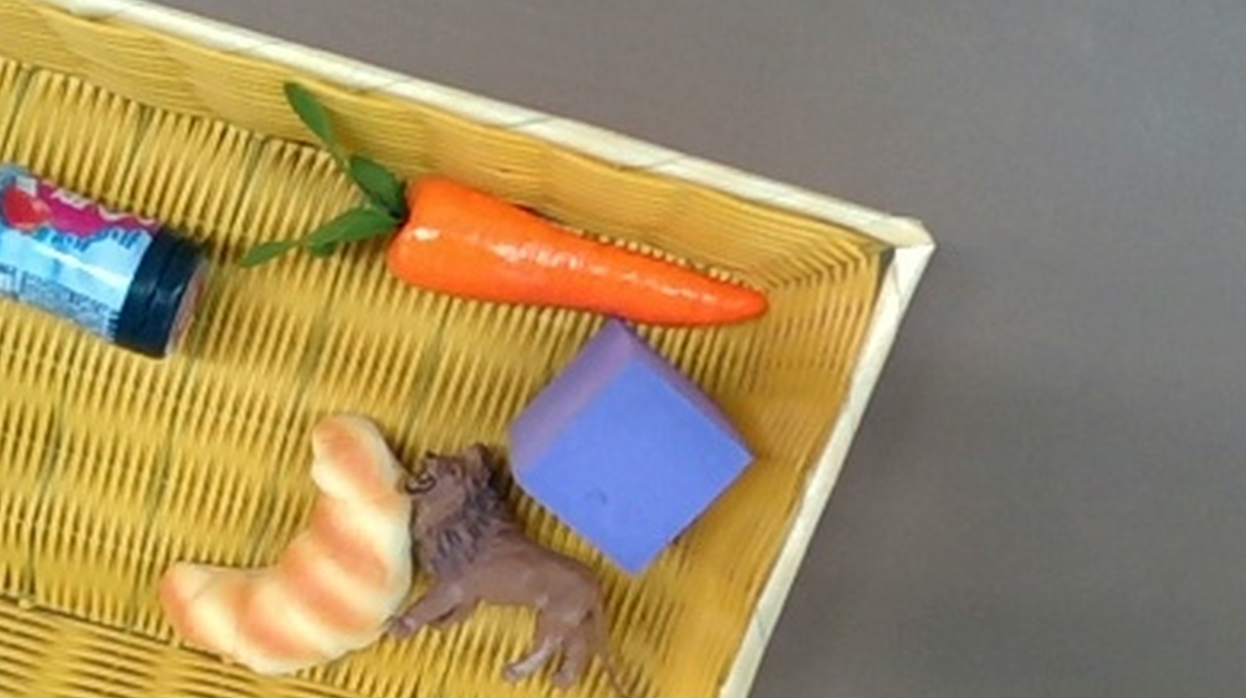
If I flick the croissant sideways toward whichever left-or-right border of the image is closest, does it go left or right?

left

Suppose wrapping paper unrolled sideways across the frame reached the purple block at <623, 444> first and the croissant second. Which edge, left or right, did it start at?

right

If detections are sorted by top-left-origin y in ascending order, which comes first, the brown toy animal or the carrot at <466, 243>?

the carrot

